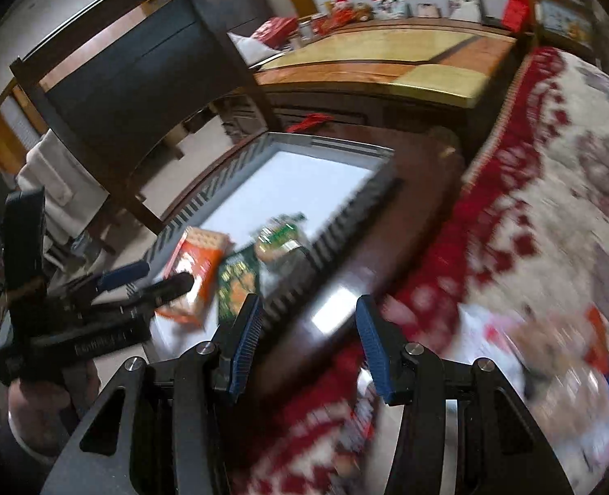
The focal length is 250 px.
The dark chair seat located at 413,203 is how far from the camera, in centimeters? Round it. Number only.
24
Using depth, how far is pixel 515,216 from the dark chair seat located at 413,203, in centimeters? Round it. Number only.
12
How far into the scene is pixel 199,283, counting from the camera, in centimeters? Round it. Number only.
25
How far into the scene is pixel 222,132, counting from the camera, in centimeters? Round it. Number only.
183
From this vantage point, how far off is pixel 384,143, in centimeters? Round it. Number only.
31
